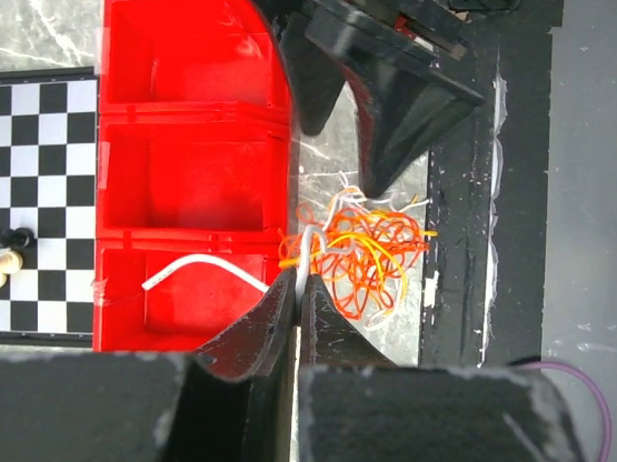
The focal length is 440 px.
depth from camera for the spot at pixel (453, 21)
Approximately 186 mm
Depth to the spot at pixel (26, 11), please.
Approximately 530 mm
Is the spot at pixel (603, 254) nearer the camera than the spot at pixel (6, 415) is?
No
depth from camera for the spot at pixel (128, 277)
Approximately 460 mm
